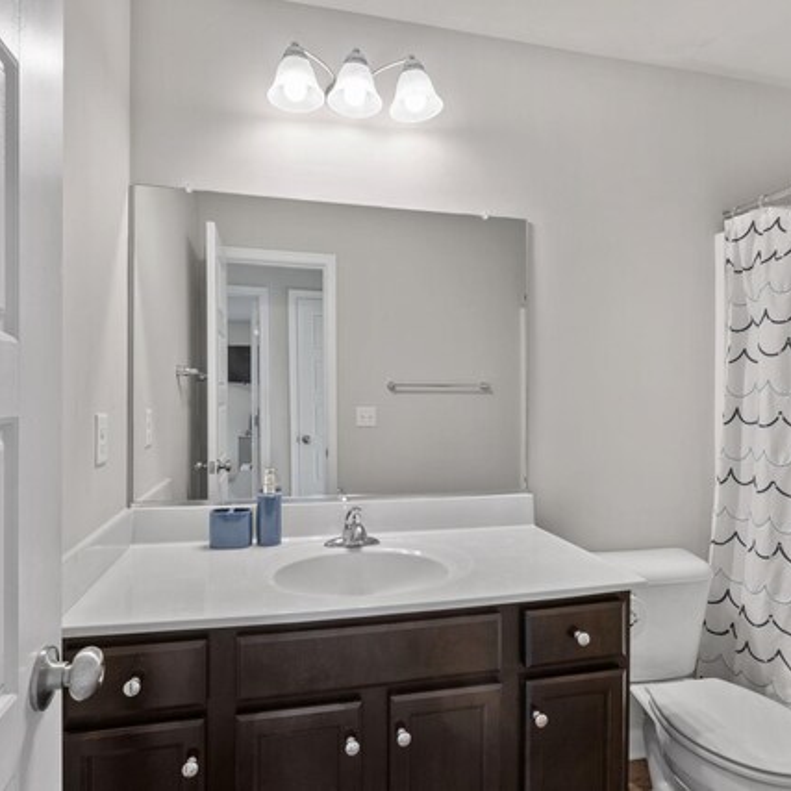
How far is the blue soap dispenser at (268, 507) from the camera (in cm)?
153.3
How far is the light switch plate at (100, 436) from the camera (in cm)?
128.0
